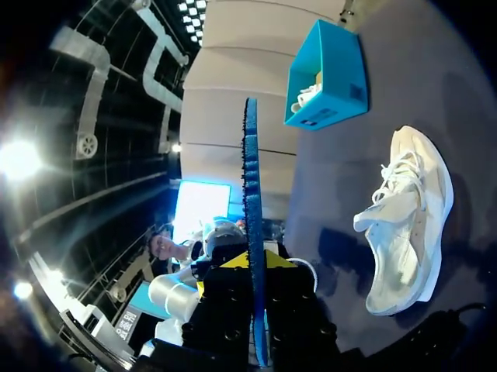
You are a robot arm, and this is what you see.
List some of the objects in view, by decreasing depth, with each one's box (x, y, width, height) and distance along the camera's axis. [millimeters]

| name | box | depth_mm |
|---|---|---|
| bright display screen | [172, 181, 59, 62] | 1870 |
| small white object | [290, 84, 32, 29] | 461 |
| blue box | [285, 20, 83, 110] | 295 |

